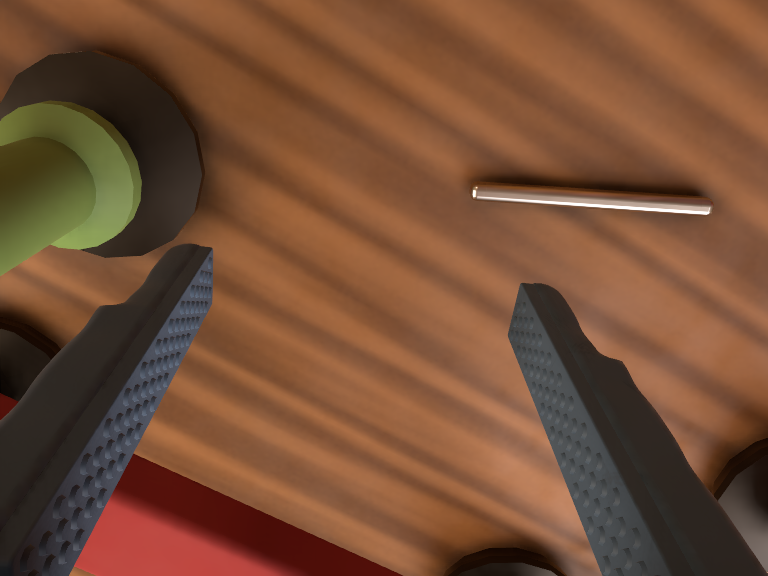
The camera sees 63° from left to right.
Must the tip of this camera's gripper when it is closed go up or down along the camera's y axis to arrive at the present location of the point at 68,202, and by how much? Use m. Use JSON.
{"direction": "up", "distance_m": 0.037}

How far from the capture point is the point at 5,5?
317 millimetres

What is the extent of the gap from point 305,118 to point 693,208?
0.212 m

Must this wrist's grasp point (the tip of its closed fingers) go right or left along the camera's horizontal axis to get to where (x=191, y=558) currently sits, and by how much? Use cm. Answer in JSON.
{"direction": "left", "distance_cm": 4.2}

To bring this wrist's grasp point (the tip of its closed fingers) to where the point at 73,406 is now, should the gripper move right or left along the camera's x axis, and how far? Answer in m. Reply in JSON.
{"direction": "left", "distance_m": 0.043}

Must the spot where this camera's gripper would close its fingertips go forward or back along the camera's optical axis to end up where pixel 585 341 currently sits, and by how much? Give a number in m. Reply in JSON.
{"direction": "back", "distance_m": 0.029}

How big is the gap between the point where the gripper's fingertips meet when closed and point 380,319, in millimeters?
212

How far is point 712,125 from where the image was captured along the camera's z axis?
324 mm

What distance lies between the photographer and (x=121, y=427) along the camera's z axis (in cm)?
10.3

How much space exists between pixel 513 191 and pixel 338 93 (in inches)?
4.16

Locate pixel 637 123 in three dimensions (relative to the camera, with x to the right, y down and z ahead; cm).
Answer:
(13.2, -8.6, 32.5)

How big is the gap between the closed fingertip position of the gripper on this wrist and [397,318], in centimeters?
21.1

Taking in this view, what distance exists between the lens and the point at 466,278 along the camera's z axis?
365 mm

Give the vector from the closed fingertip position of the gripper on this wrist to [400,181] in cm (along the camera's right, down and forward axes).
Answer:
(1.4, -6.0, 17.6)

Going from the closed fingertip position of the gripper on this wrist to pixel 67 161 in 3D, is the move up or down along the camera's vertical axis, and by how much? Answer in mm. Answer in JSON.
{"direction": "up", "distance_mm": 56}

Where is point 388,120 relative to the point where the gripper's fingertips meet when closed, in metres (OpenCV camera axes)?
(0.007, -0.090, 0.163)

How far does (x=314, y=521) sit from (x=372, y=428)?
0.305ft

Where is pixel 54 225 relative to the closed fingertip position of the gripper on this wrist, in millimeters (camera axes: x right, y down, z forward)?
(-129, -27, 86)

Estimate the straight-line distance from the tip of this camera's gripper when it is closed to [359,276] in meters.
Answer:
0.201

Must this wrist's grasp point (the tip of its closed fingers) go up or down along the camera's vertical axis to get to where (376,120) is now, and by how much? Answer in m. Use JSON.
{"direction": "up", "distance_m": 0.090}
